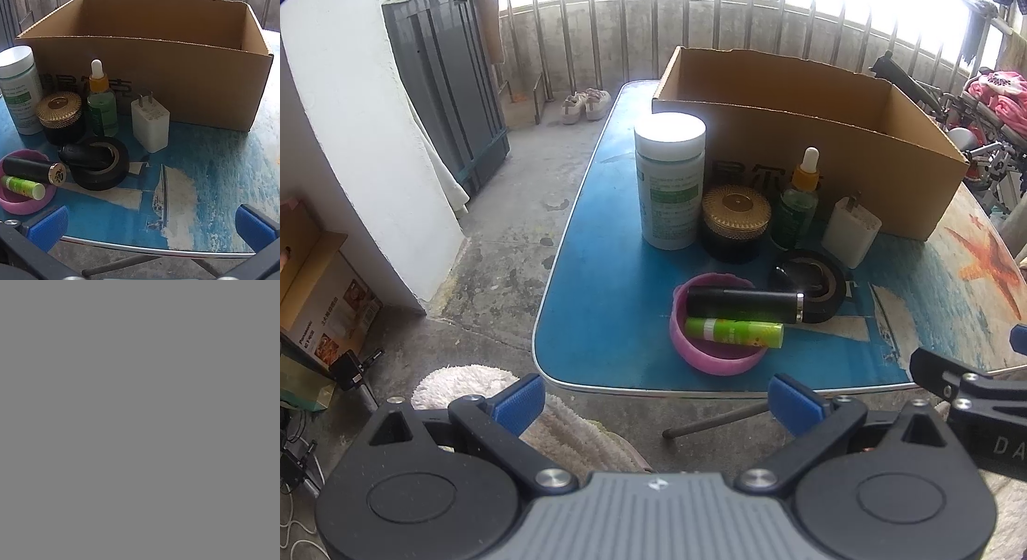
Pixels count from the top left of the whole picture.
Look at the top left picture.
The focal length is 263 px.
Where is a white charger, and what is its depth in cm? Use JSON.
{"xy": [150, 120], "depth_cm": 26.6}
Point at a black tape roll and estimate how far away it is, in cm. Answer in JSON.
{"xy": [100, 172], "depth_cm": 26.1}
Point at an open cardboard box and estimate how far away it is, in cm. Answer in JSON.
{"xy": [148, 70], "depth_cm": 28.5}
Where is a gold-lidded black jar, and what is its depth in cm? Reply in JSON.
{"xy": [60, 115], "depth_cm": 27.9}
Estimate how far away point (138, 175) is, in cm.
27.6
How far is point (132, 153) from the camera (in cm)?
29.9
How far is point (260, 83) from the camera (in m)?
0.266
